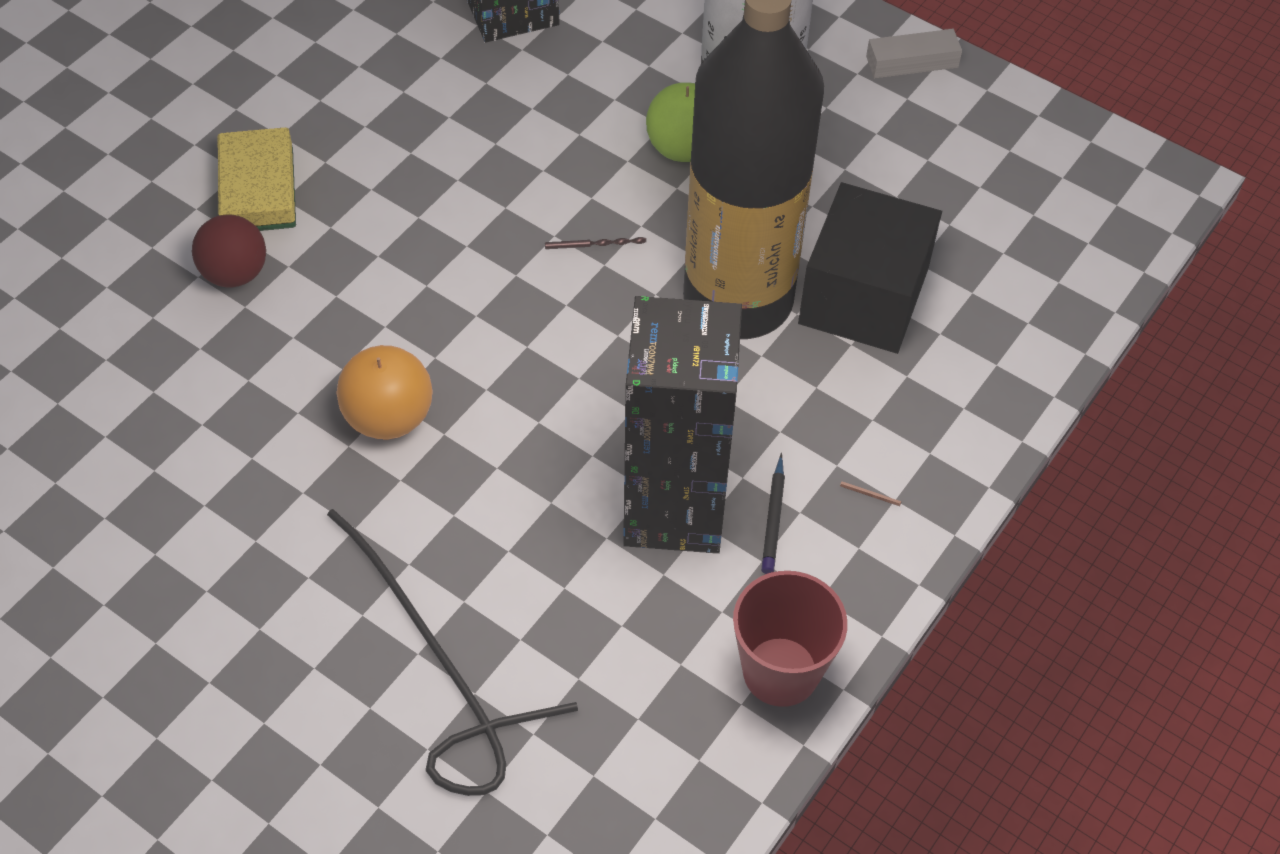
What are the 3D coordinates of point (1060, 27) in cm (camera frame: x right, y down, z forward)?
(64.9, -61.6, 268.6)

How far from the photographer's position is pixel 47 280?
4.519ft

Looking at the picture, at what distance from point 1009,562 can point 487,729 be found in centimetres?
114.5

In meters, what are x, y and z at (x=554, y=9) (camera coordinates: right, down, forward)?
(-0.075, -0.366, 1.525)

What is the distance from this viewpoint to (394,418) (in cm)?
125.7

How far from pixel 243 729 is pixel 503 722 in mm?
175

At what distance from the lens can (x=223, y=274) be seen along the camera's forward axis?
134.0 cm

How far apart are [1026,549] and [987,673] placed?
18.3 centimetres

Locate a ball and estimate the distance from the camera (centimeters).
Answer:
[229,250], 133.3 centimeters

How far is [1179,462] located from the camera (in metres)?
2.248

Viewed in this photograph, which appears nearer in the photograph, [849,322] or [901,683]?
[849,322]

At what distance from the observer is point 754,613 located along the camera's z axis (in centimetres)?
117.2

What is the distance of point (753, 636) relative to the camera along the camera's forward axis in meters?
1.191

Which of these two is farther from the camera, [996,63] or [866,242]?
[996,63]

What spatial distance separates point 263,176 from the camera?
4.614ft

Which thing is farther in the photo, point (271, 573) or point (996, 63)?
point (996, 63)

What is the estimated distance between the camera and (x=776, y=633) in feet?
3.947

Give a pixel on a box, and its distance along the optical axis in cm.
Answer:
(868, 267), 130.3 cm

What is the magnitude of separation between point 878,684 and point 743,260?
1.053 feet
